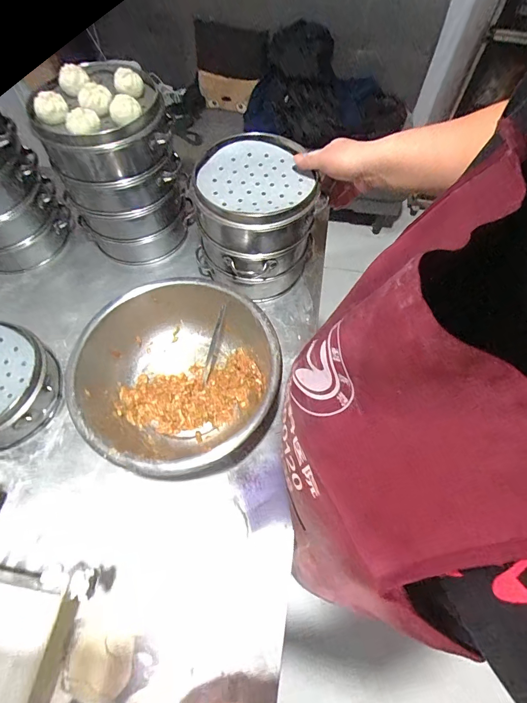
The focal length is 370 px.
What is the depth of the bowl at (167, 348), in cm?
56.3
